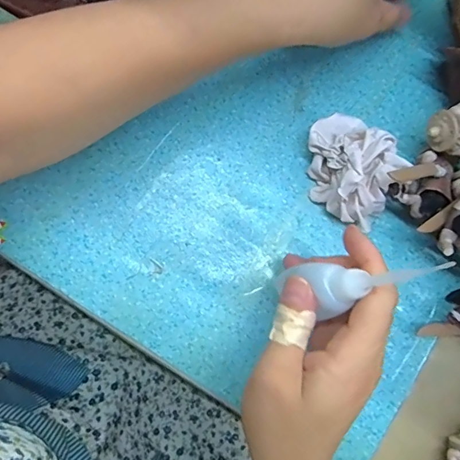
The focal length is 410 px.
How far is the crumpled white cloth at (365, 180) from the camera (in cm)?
28.8
